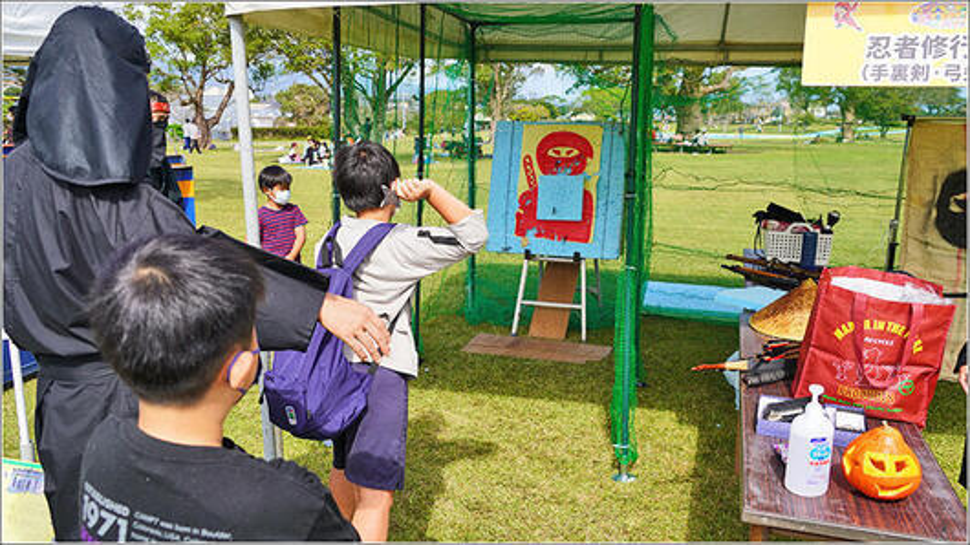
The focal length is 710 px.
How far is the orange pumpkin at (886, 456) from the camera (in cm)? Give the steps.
Opposite edges: (861, 434), (904, 498)
Physical span ≈ 21.0 cm
Span in the image = √((904 - 861)² + (498 - 434)²) = 77 px
Distance = focal length × physical span / span in the image = 710 × 21.0 / 77 = 193.6 cm
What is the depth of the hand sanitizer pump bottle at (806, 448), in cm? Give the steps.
Opposite edges: (816, 383), (804, 497)
Physical span ≈ 31.1 cm
Span in the image = √((816 - 804)² + (497 - 383)²) = 115 px
Distance = focal length × physical span / span in the image = 710 × 31.1 / 115 = 192.0 cm
